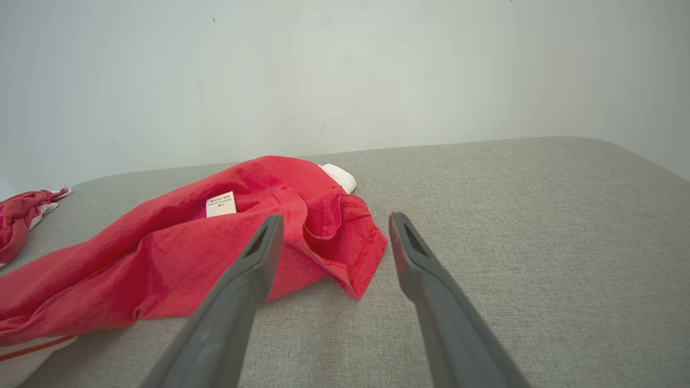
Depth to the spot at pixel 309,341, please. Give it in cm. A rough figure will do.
18 centimeters.

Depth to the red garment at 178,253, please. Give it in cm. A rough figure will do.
21 centimeters.

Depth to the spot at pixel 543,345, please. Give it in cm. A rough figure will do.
16 centimeters.

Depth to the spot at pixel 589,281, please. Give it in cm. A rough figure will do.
19 centimeters.

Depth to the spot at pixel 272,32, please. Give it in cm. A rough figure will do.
54 centimeters.

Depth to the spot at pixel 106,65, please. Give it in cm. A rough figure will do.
60 centimeters.

